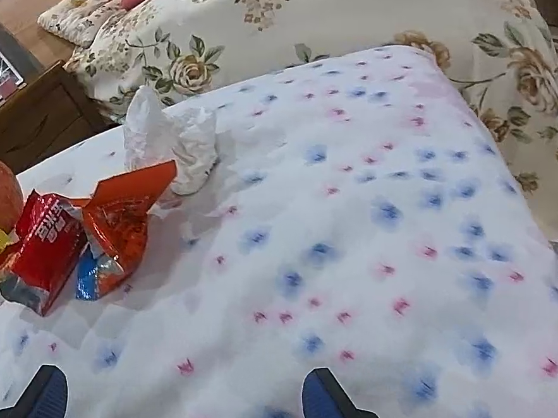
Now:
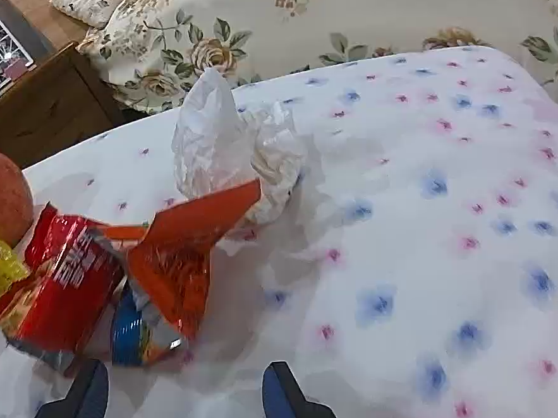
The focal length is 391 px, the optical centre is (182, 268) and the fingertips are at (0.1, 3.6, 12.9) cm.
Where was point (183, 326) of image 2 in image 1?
[124, 265]
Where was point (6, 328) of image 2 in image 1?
[0, 279]
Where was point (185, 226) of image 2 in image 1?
[121, 192]
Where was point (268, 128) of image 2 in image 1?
[188, 126]
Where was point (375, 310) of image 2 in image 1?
[253, 242]
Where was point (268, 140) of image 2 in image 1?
[183, 133]
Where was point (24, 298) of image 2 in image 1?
[15, 256]
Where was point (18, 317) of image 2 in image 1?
[9, 266]
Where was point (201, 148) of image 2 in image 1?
[137, 142]
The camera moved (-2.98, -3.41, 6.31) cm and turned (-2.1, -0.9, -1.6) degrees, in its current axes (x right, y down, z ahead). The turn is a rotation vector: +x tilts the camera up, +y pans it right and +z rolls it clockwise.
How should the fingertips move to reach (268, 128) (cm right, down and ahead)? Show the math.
Same point in image 1: (188, 126)
Lens distortion: too large to triangulate
Depth by eye ≈ 17.5 cm
Right of the camera ≈ 4.1 cm
Down from the camera ≈ -6.7 cm
From the fingertips = (right, down, depth) − fingertips = (4.1, -6.7, 17.5) − (0.1, 3.6, 12.9) = (4.0, -10.3, 4.6) cm
If I closed now, would that point be between the fingertips? no
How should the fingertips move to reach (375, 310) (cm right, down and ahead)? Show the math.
Same point in image 1: (253, 242)
Lens distortion: too large to triangulate
Depth by eye ≈ 12.7 cm
Right of the camera ≈ 6.9 cm
Down from the camera ≈ 1.5 cm
From the fingertips = (right, down, depth) − fingertips = (6.9, 1.5, 12.7) − (0.1, 3.6, 12.9) = (6.8, -2.1, -0.2) cm
If I closed now, would that point be between the fingertips? no
